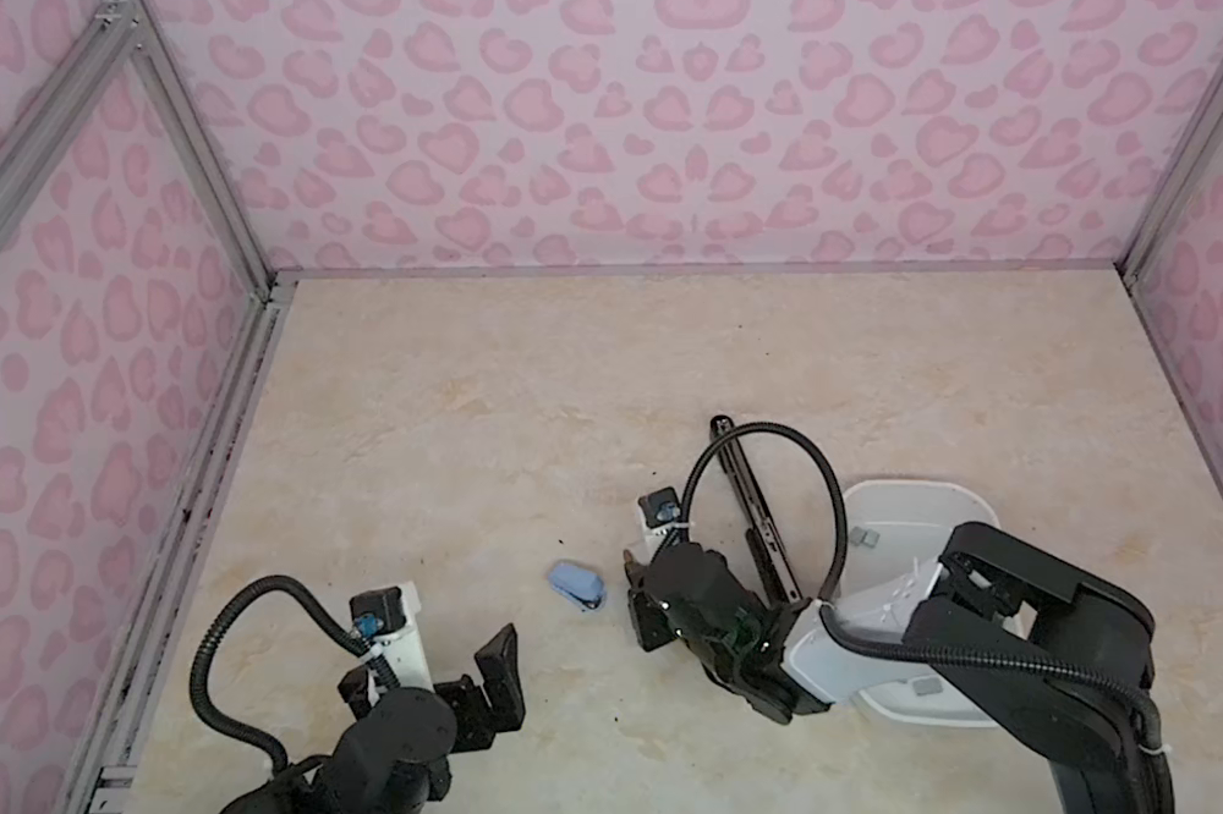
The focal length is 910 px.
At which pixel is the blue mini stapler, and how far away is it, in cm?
(585, 588), 91.5 cm
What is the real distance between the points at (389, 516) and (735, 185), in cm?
57.9
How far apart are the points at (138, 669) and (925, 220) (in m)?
1.051
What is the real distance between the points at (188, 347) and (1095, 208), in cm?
116.5
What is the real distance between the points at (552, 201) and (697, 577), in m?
0.617
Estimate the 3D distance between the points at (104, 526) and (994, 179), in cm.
110.2
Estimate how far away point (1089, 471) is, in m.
1.036
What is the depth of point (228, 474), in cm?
105.6
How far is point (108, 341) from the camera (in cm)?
95.0
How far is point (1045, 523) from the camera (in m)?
0.990
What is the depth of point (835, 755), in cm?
83.9
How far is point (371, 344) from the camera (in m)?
1.172
